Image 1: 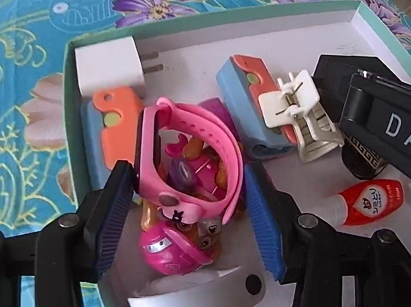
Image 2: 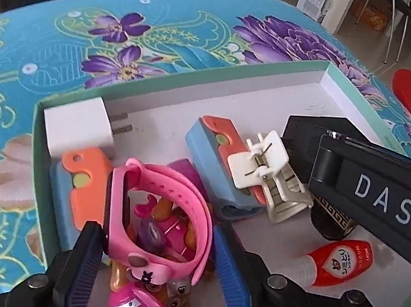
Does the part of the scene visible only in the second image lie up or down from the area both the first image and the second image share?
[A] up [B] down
A
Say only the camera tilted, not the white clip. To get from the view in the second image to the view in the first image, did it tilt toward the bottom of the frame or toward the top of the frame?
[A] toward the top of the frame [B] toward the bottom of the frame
B
